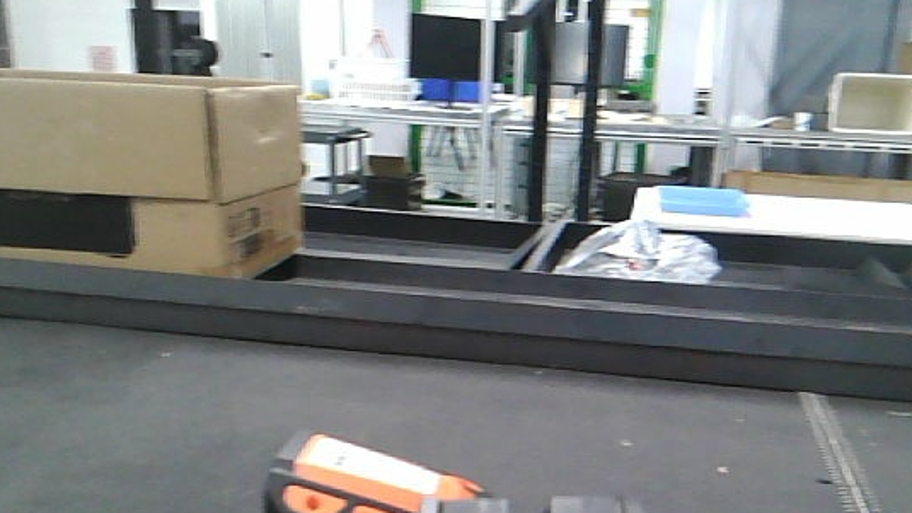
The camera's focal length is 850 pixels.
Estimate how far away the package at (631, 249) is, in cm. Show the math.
True size ≈ 27.1 cm
Opposite edges: (580, 245), (716, 256)
Apparent size = sqrt((716 - 580)^2 + (256 - 245)^2) = 136 px
Distance = focal length * true size / apparent size = 850 * 27.1 / 136 = 169.4 cm
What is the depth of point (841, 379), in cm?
92.9
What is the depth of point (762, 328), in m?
0.923
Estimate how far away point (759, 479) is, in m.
0.749
